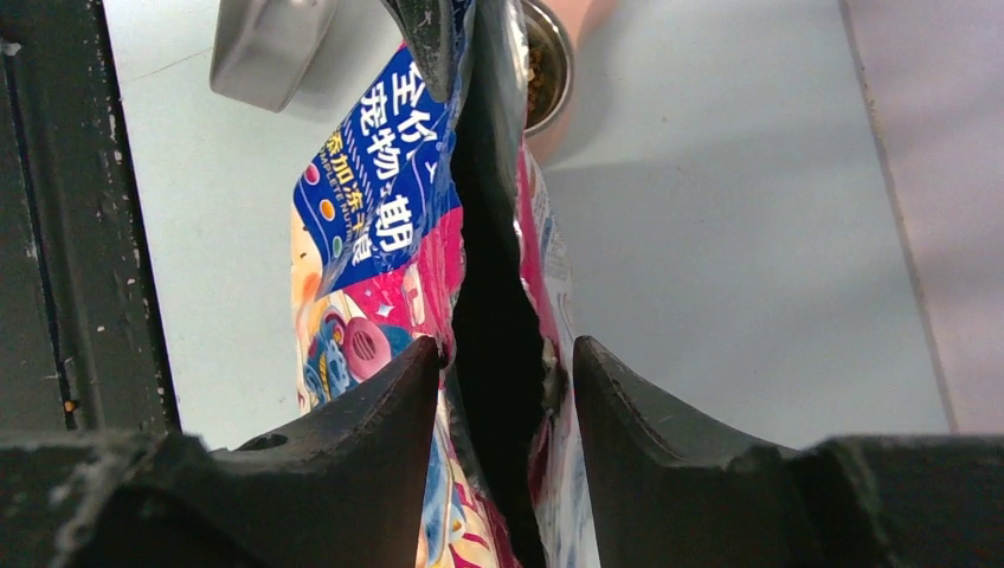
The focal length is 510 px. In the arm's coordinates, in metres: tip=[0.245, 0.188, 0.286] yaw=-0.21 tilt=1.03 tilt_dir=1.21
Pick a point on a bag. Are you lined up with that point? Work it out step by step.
Bag: at (368, 226)
Going straight down, the gripper lands at: (429, 349)
Gap right in the image ≈ -0.041 m
Gap up in the image ≈ 0.049 m
Image right, in the arm's axes = (cos(yaw), sin(yaw)) = (cos(-0.21), sin(-0.21)) = (0.978, -0.208)
Image up, in the arm's axes = (-sin(yaw), cos(yaw)) = (0.208, 0.978)
Move = gap right × image right + gap up × image up = -0.041 × (0.978, -0.208) + 0.049 × (0.208, 0.978) = (-0.030, 0.056) m
Target = tip + move = (0.245, 0.188) + (-0.030, 0.056) = (0.215, 0.244) m
Distance to move = √((-0.030)² + 0.056²) = 0.064 m
Lined up (within 0.02 m)? 0.064 ≥ 0.02, so no
